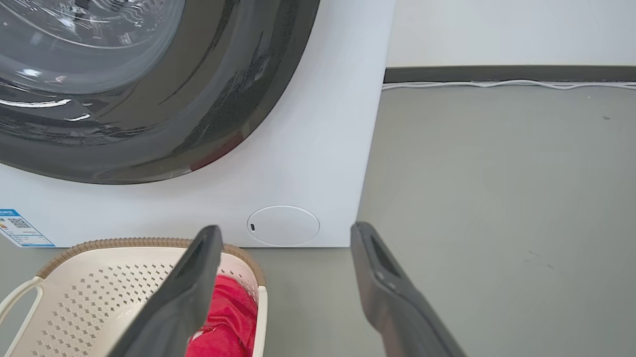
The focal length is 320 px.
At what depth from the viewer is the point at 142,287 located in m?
0.432

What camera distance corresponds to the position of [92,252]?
38.6 centimetres

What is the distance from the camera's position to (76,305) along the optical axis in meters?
0.384

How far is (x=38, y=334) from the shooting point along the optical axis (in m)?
0.329
